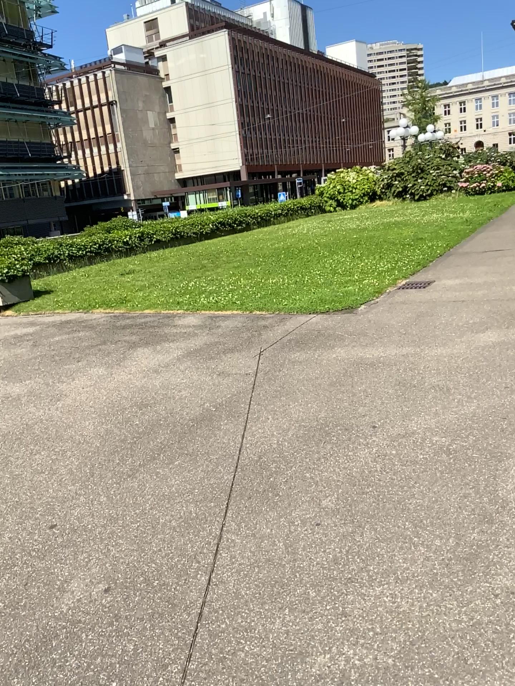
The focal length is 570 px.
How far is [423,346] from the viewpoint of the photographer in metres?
4.76

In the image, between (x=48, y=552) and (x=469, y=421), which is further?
(x=469, y=421)

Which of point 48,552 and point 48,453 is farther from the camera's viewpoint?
point 48,453

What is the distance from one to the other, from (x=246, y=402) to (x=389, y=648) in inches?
90.7

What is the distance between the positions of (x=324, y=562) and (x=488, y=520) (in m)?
0.70

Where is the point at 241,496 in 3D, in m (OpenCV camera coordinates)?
(-0.07, 0.78, 2.75)

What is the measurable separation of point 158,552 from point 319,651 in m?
0.88

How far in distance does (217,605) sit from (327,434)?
4.68 ft

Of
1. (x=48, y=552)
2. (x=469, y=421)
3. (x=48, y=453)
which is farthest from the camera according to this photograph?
(x=48, y=453)

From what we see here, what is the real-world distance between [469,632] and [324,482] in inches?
42.1

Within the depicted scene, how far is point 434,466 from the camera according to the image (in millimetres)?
2781

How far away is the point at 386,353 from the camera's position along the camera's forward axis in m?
4.68

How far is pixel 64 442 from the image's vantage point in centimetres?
366

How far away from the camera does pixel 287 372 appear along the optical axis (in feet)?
14.8

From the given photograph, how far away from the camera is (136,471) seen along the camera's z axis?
10.3 ft

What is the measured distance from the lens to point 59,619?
2.11m

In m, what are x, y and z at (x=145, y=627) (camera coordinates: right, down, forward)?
(-0.39, 1.03, 2.00)

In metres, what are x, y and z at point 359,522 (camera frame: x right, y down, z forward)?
(0.44, 0.80, 2.42)

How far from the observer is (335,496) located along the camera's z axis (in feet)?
8.69

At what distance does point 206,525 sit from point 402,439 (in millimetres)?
1200

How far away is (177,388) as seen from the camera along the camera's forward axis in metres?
4.44

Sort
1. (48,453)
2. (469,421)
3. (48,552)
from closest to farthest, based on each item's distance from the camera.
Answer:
(48,552) < (469,421) < (48,453)
